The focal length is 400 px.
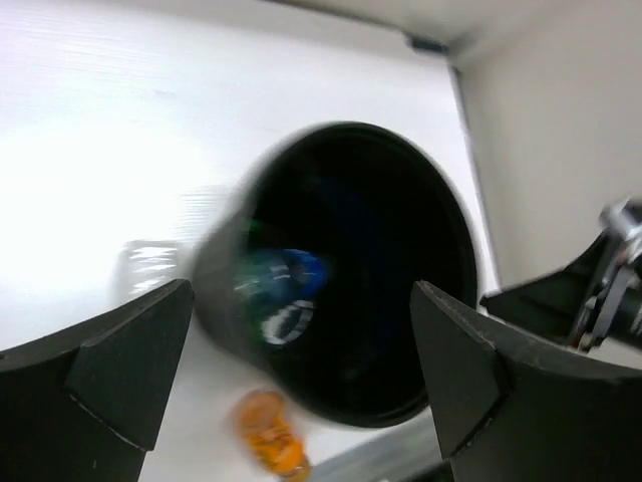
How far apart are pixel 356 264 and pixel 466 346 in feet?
1.21

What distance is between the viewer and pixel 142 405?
0.11 meters

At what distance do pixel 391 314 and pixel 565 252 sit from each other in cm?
49.5

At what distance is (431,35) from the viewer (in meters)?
0.79

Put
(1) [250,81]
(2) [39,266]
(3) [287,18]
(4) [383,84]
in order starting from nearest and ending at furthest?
(2) [39,266] → (1) [250,81] → (3) [287,18] → (4) [383,84]

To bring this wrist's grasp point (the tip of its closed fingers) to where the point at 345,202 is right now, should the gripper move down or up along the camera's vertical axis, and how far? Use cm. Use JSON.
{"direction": "up", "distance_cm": 6.2}

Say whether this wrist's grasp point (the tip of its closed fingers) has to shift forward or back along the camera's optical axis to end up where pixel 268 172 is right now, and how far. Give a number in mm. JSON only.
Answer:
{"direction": "forward", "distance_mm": 118}

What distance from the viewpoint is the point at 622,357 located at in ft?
2.18

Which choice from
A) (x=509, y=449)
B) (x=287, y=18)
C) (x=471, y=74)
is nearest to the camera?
(x=509, y=449)

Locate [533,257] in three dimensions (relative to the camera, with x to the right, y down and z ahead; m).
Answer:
(0.436, 0.025, 0.776)

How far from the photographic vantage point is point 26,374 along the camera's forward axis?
0.217 ft

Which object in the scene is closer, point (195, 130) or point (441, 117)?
point (195, 130)

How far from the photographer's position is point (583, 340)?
0.33 meters

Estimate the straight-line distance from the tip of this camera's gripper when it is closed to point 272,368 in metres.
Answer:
0.12

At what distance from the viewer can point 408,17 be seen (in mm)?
722

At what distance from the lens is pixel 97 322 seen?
10.0 centimetres

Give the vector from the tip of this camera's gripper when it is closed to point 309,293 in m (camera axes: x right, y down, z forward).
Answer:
(0.000, 0.044, 0.343)

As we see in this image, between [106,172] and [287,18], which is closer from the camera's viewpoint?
[106,172]

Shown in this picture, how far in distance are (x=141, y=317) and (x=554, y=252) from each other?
0.81 metres

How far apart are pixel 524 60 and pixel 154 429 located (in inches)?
34.54

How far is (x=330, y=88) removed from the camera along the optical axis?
0.65m

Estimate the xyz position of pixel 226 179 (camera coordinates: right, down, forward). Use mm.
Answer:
(-119, -89, 536)

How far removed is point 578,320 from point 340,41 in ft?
1.86

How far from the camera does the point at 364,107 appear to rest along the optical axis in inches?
26.67

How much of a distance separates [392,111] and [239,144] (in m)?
0.31

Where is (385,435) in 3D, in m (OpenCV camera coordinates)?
(0.112, 0.295, 0.606)

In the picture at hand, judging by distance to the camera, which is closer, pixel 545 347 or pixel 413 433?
pixel 545 347
